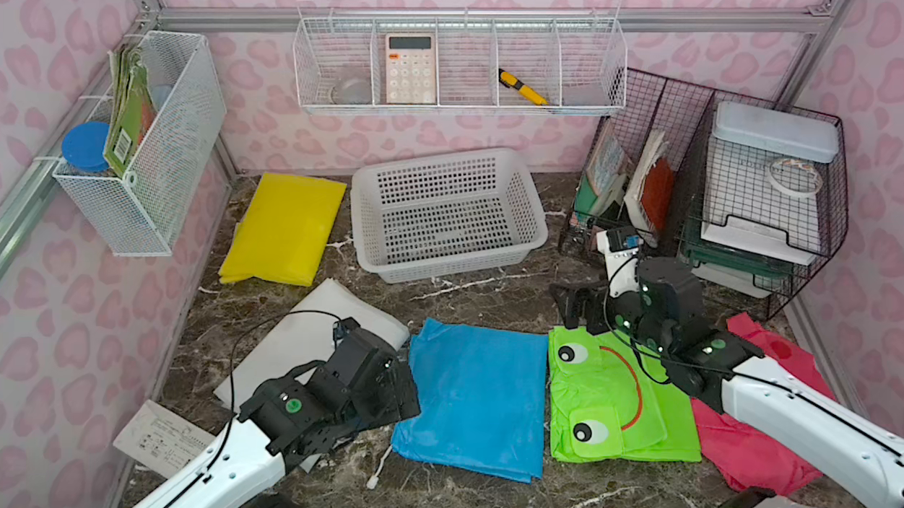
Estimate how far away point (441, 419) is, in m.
0.853
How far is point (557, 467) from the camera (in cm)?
82.8
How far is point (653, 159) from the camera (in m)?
1.079
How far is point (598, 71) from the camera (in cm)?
103.3
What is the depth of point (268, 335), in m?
0.926
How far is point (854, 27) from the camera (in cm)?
94.0
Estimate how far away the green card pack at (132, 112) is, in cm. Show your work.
Opposite edges: (127, 177), (136, 46)
True size ≈ 17.9 cm
Size in the image = √((136 − 127)² + (177 − 46)²) = 131 px
Focal length ≈ 540 px
Depth = focal length × true size / size in the image = 540 × 17.9 / 131 = 73.8 cm
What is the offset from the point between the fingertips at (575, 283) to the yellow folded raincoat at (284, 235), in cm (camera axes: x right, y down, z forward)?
-54.3, -6.3, 28.2
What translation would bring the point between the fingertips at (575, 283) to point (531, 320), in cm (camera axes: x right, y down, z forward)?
-4.8, 8.9, 15.8
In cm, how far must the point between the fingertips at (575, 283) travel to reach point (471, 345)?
21.6
